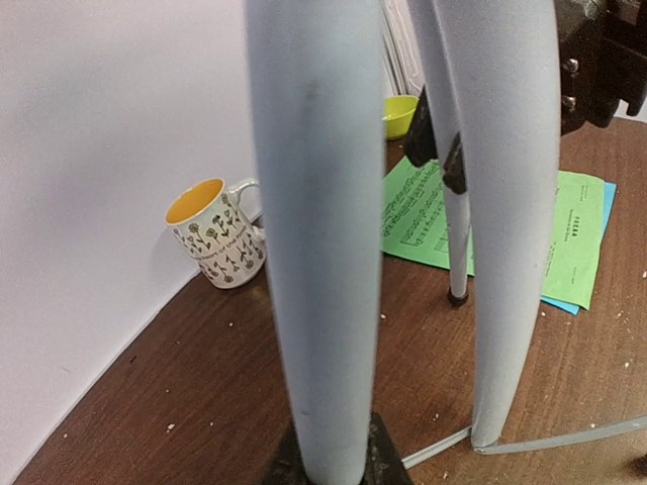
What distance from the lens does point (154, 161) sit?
0.419 metres

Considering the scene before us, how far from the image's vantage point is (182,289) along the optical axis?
1.532 feet

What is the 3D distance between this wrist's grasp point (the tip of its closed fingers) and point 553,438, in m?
0.203

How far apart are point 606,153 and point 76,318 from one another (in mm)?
790

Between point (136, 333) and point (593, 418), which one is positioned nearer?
point (593, 418)

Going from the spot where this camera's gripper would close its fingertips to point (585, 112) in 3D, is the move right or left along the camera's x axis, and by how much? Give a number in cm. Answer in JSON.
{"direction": "right", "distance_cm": 11.0}

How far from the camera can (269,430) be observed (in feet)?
0.889

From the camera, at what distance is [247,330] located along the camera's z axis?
1.204 feet

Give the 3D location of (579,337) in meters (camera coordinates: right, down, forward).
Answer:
(0.209, 0.072, 0.230)

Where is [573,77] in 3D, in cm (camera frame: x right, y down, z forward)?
(9.2, -6.7, 9.5)

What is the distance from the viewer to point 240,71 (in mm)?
473

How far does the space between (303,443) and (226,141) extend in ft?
1.652

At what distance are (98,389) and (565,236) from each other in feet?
2.013

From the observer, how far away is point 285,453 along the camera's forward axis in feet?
0.230

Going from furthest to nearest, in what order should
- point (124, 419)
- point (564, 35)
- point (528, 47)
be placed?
point (124, 419)
point (564, 35)
point (528, 47)

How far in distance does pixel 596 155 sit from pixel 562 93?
397 millimetres

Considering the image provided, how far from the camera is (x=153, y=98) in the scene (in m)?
0.392

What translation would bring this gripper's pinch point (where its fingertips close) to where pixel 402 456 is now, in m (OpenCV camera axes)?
(0.052, 0.100, 0.129)

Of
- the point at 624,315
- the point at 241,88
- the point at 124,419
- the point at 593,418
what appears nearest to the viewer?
the point at 593,418

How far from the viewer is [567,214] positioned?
1.052ft

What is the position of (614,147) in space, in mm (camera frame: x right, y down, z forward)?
(420, -158, 371)

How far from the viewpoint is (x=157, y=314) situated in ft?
1.457

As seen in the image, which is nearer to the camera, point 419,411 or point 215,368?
point 419,411

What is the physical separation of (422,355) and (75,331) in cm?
45.3

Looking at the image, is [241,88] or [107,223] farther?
[241,88]

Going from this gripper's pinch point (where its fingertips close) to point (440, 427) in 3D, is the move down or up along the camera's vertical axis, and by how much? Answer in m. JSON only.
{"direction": "down", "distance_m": 0.080}

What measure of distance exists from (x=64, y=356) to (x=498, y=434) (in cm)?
53.1
